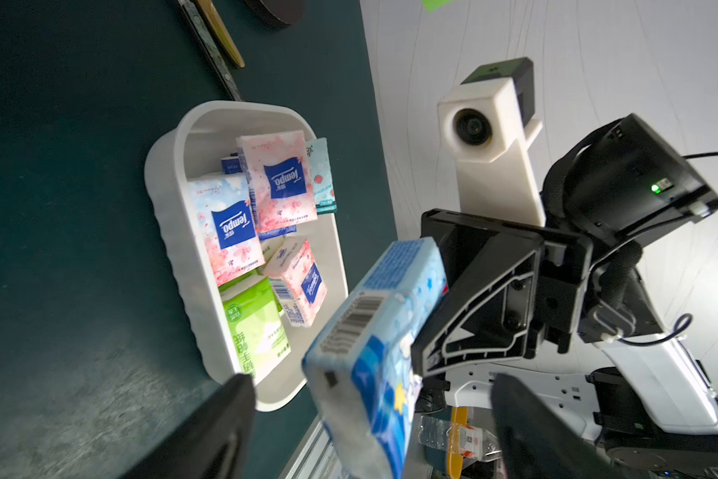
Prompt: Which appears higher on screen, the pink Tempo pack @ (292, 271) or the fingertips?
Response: The pink Tempo pack @ (292, 271).

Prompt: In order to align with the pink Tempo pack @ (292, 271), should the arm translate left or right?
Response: Left.

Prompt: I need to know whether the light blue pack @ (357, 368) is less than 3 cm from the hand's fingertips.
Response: Yes.

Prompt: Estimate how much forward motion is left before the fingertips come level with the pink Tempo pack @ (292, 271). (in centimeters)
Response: Approx. 15.7 cm.

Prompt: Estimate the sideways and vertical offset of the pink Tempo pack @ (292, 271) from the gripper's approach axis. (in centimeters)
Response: Left 7.6 cm, then down 6.1 cm.

